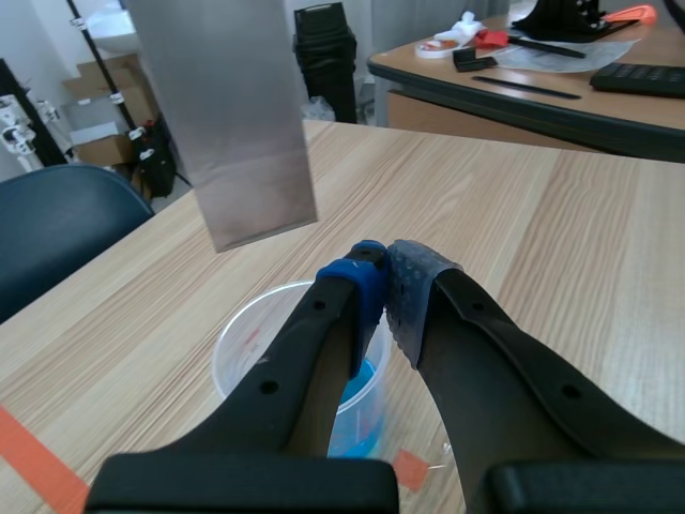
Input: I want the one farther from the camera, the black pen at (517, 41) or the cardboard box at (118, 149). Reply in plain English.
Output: The cardboard box is the farther one.
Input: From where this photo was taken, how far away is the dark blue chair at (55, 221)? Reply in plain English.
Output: Around 47.7 cm.
